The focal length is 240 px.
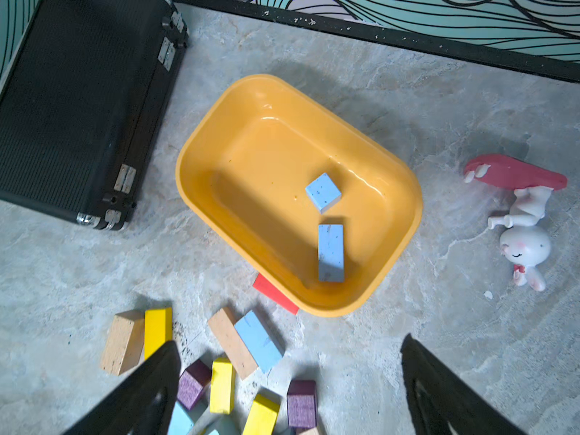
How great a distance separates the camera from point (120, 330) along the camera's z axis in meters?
0.288

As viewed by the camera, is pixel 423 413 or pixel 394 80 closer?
pixel 423 413

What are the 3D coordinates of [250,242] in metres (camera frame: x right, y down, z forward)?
(-0.047, 0.027, 0.291)

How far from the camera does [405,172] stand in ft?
0.760

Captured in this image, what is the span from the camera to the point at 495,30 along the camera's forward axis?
30.6cm

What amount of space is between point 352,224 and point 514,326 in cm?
19.1

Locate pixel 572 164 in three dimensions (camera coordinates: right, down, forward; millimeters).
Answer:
(315, -56, 277)

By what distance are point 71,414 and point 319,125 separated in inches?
18.22

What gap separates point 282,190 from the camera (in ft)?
1.025

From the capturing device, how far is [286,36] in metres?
0.349

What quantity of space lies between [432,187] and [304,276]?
0.180 meters

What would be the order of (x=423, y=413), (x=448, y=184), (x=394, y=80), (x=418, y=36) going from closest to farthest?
(x=423, y=413), (x=448, y=184), (x=394, y=80), (x=418, y=36)

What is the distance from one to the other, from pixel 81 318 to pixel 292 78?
0.425 meters

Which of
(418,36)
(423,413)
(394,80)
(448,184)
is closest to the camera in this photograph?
(423,413)

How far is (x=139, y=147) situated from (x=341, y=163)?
26.6 centimetres

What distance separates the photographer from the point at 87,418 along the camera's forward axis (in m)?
0.061

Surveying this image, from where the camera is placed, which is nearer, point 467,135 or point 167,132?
point 467,135

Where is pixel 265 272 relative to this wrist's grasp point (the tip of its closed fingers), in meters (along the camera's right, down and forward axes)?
(-0.023, 0.000, 0.143)

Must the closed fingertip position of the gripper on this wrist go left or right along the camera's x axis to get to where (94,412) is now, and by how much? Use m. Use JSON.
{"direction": "left", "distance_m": 0.049}

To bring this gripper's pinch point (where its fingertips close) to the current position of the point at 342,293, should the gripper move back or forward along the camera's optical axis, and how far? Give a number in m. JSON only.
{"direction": "forward", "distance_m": 0.169}

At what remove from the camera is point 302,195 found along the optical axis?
30.8 cm

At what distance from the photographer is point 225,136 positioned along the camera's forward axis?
31.6 centimetres

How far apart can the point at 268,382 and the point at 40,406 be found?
1.027 ft

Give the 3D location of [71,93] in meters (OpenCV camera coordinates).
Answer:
(-0.279, -0.148, 0.304)

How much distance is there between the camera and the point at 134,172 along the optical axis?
319 mm

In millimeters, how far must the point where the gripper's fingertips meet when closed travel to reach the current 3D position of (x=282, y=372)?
225
